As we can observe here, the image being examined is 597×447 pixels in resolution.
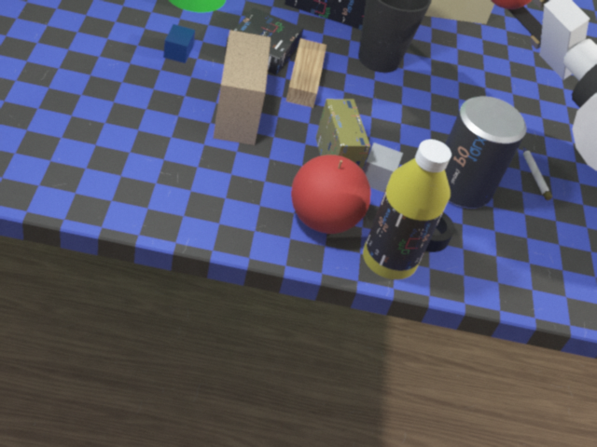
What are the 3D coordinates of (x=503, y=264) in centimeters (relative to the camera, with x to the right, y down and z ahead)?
(22.2, 4.5, 91.2)

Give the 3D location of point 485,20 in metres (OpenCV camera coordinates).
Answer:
(0.272, -0.297, 1.224)

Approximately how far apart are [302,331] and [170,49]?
785 millimetres

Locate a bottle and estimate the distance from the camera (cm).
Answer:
(409,213), 79.7 cm

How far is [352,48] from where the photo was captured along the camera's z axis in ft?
3.696

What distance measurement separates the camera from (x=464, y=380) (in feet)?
5.447

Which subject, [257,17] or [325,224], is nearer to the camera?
[325,224]

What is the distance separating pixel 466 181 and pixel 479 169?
0.023 metres

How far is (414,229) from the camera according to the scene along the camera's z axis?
2.659 feet

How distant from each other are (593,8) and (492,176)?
0.551m

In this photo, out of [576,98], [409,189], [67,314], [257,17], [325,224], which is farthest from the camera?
[67,314]

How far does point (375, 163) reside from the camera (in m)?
0.930

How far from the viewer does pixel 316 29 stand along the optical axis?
1141 mm

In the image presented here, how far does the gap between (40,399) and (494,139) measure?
3.159 feet

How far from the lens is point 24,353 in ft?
4.983

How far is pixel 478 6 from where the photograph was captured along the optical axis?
1.206m

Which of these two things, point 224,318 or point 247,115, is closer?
point 247,115

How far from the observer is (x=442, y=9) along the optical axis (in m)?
1.207
